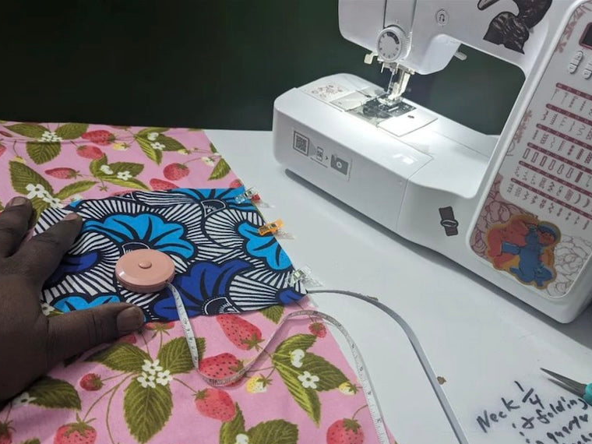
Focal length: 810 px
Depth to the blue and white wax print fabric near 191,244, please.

It's 28.3in away.

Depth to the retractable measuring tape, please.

It's 26.2in away.

